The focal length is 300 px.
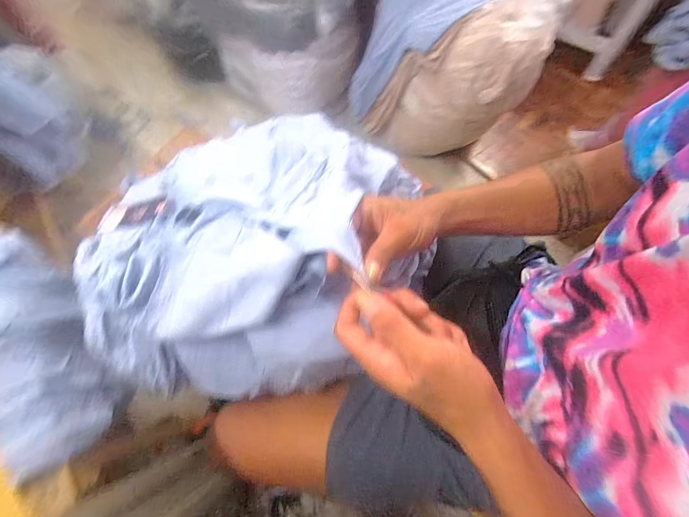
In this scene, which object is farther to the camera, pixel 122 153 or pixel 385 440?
pixel 122 153

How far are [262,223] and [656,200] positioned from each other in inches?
13.86

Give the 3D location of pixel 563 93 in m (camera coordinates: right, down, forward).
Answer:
(1.041, -0.785, 1.442)

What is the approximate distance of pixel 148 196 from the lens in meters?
0.440

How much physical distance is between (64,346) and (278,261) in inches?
19.42

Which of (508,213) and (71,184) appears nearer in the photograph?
(508,213)

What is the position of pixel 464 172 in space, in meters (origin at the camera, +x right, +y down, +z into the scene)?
(0.493, -0.353, 1.242)

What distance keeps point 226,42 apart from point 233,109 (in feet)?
0.889

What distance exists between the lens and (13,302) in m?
0.510

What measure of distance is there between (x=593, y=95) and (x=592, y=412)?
5.971 feet

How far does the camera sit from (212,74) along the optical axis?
1302 millimetres

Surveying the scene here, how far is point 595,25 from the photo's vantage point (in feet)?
4.203

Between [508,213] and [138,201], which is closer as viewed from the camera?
[508,213]

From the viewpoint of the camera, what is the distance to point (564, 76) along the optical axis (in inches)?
55.41

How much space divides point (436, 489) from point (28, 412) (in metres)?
0.589

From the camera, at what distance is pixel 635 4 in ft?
3.998

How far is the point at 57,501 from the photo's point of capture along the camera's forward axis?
422 millimetres

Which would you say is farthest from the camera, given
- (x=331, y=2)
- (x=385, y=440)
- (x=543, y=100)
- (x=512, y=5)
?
(x=543, y=100)

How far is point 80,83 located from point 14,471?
4.292ft

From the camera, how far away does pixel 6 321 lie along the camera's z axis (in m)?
0.490

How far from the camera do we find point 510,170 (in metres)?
1.268

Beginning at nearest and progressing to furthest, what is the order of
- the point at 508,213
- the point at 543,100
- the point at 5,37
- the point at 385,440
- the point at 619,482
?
the point at 619,482, the point at 508,213, the point at 385,440, the point at 5,37, the point at 543,100

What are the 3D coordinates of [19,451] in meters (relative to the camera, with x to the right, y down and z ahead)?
(-0.452, 0.268, 0.420)
